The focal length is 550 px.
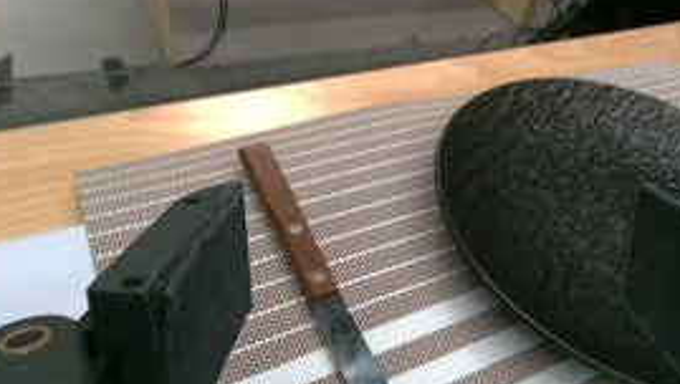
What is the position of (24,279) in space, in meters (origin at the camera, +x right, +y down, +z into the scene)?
(-0.128, 0.036, 0.231)

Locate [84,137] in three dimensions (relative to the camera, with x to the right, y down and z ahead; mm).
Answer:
(-144, -31, 324)

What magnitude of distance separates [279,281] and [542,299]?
0.370ft

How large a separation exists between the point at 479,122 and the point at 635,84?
0.17 meters

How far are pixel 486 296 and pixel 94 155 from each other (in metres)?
0.22

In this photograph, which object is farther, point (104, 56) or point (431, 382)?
point (104, 56)

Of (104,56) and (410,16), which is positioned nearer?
(104,56)

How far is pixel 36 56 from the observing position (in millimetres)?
1501

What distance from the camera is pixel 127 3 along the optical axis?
68.49 inches

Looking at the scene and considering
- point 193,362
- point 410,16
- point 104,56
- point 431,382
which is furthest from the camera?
point 410,16

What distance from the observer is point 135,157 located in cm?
31.5

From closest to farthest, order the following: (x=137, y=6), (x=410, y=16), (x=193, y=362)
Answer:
(x=193, y=362)
(x=137, y=6)
(x=410, y=16)

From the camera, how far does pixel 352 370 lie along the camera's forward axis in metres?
0.21

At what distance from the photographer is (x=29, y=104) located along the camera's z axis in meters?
1.37

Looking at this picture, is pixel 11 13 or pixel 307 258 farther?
pixel 11 13

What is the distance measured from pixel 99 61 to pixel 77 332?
160.5 cm

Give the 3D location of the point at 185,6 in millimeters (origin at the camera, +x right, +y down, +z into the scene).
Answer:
(-474, -575, 1760)

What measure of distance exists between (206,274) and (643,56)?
1.584 feet

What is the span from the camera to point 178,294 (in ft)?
0.23

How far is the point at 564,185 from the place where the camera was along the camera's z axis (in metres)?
0.29

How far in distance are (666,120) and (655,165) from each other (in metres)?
0.04

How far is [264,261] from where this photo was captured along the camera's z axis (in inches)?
9.76

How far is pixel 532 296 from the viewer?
224 mm
